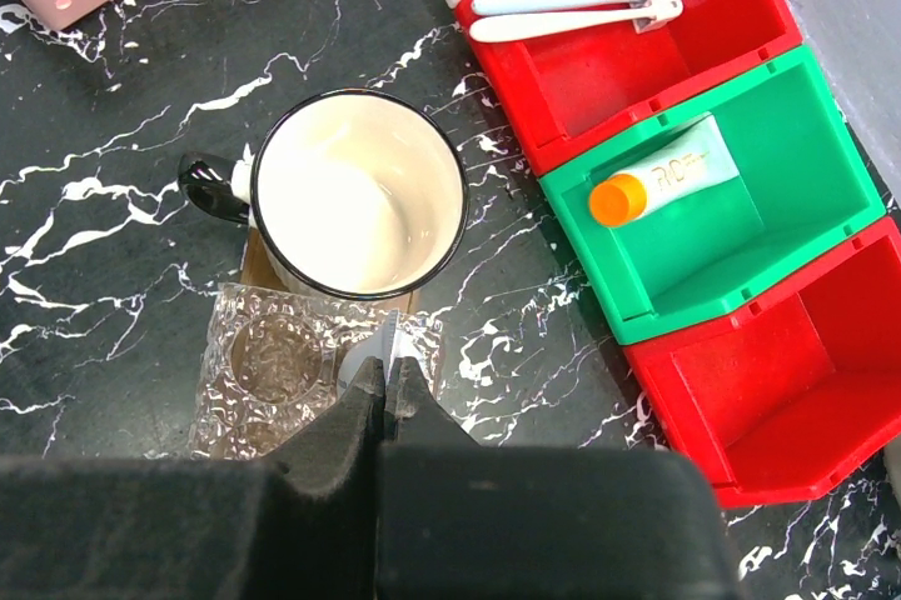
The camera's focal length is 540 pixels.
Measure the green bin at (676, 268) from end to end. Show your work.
Physical size ≈ 18.3 cm
Edge pixels: (584, 267), (849, 136)
Apparent size = √((849 − 584)² + (267 − 136)²) = 296 px
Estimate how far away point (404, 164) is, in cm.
23.0
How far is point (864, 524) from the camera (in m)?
0.411
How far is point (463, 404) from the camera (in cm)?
34.7
